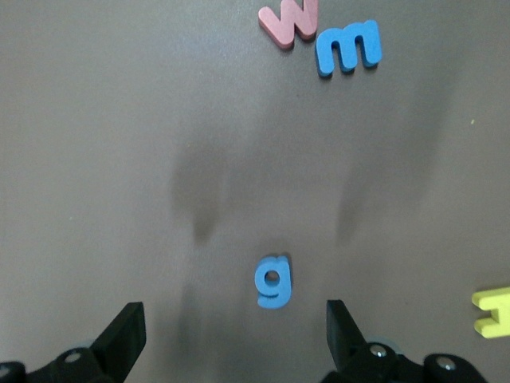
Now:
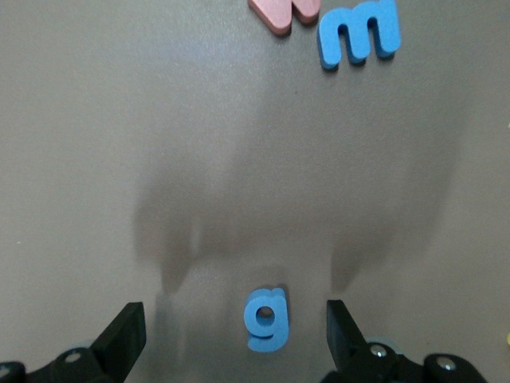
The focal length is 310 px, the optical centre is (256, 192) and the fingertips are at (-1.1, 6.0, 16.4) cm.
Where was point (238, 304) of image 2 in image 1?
[250, 268]
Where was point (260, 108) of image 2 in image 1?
[269, 108]
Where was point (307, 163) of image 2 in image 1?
[306, 153]
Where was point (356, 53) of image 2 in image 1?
[346, 64]
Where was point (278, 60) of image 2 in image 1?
[283, 69]
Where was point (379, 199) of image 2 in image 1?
[367, 182]
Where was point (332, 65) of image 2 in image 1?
[327, 73]
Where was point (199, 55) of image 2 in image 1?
[219, 65]
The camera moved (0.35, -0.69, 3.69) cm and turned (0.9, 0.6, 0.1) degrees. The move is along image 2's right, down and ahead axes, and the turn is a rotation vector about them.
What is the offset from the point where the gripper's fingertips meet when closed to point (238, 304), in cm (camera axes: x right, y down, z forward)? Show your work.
In image 1: (250, 268)
Lens distortion: small
Corrected for the turn = (250, 268) rotated by (-0.9, -0.6, -0.1) degrees = (247, 273)
Parallax in y = 273 - 304 = -31 px
Pixels from centre = 273 - 192 = 81 px
Depth = (focal length × move down - pixels from centre × move ahead) / parallax = (310 × (-0.69) - 81 × 3.69) / (-31) = (-213.9 - 298.89) / (-31) = -512.79 / (-31) = 16.5 cm
Right of the camera = (x - centre x) × depth / focal length = (238 - 256) × 16.5 / 310 = -1.0 cm
Down from the camera = (y - centre y) × depth / focal length = (304 - 192) × 16.5 / 310 = 6.0 cm
Offset = (right, down, depth) - fingertips = (-1.0, 6.0, 16.5) - (-1.1, 6.0, 16.4) = (0.1, 0.0, 0.1) cm
Between the fingers? yes
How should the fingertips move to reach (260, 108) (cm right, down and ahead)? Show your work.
In image 1: (269, 108)
Lens distortion: small
Corrected for the turn = (269, 108) rotated by (-0.9, -0.6, -0.1) degrees = (266, 113)
Parallax in x = 266 - 260 = 6 px, too small to triangulate
Depth by eye ≈ 15.6 cm
Right of the camera = (x - centre x) × depth / focal length = (260 - 256) × 15.6 / 310 = 0.2 cm
Down from the camera = (y - centre y) × depth / focal length = (108 - 192) × 15.6 / 310 = -4.2 cm
Offset = (right, down, depth) - fingertips = (0.2, -4.2, 15.6) - (-1.1, 6.0, 16.4) = (1.3, -10.2, -0.8) cm
Between the fingers? no
